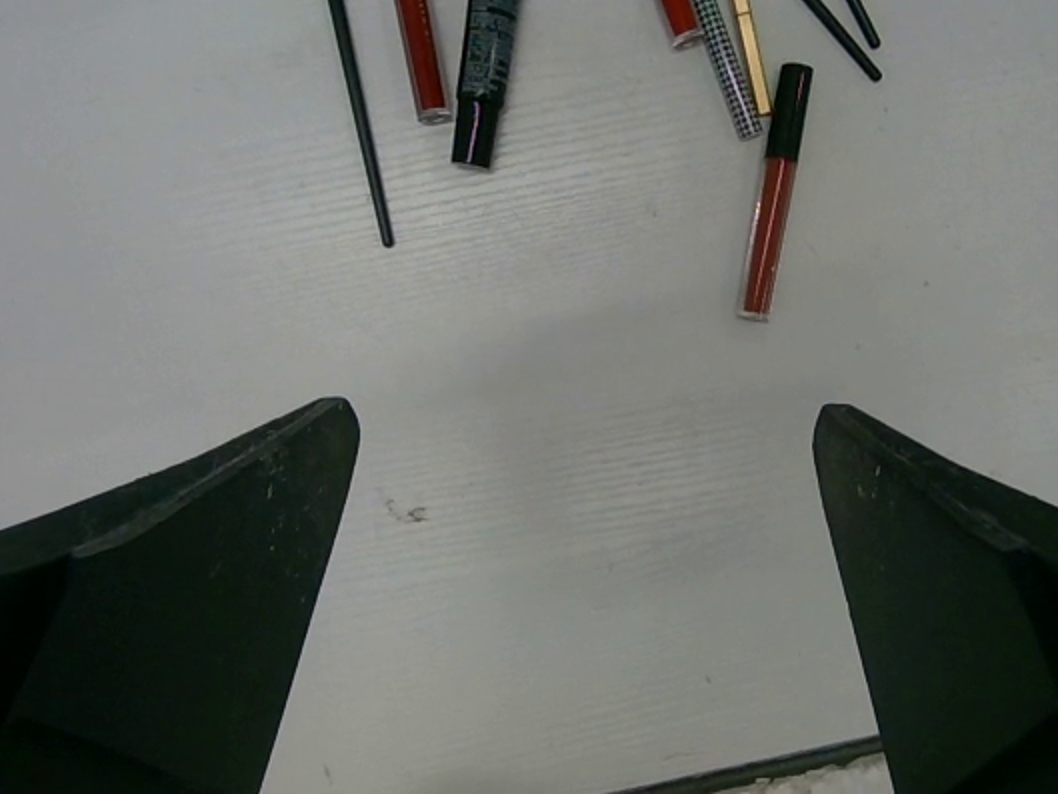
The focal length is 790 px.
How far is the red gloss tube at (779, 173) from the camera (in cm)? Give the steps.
Actual size ≈ 10.1 cm
Opposite edges: (753, 318), (799, 64)
Size in the image = √((799 - 753)² + (318 - 64)²) = 258 px
Distance from the camera = focal length × actual size / size in the image = 790 × 10.1 / 258 = 30.9 cm
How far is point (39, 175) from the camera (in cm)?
29.8
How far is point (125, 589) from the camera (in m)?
0.081
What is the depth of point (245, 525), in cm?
10.7
